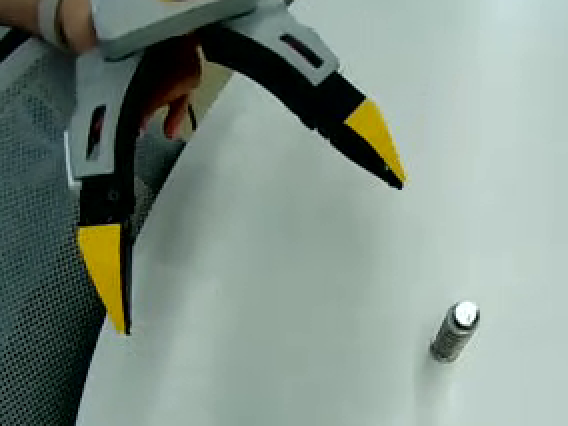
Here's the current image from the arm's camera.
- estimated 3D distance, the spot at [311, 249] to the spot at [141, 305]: 12 centimetres
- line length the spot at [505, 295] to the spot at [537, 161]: 12 centimetres
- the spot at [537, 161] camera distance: 28 centimetres
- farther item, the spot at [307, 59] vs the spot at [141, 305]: the spot at [141, 305]
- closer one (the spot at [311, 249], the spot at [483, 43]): the spot at [311, 249]
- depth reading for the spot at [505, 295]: 23 centimetres
